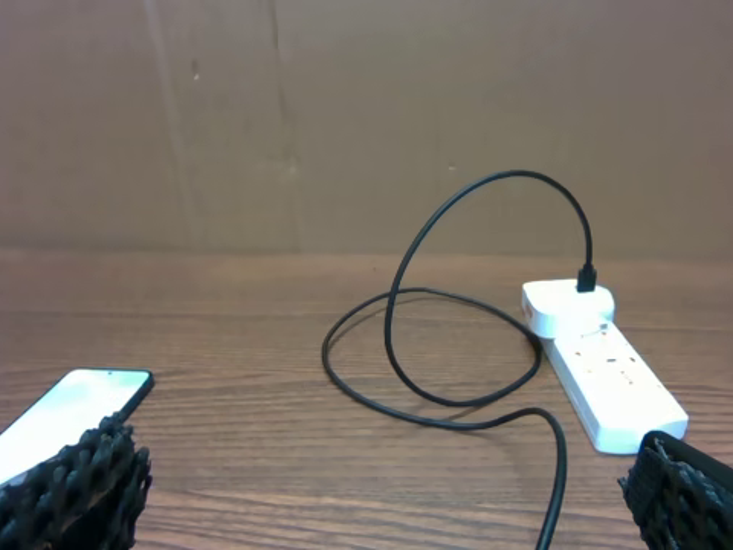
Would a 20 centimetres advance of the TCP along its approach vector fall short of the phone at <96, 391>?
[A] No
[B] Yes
B
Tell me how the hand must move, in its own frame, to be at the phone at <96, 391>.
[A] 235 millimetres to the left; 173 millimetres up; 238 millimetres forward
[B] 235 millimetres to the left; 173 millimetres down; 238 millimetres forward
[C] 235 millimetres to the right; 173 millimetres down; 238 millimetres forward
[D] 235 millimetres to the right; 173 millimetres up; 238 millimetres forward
B
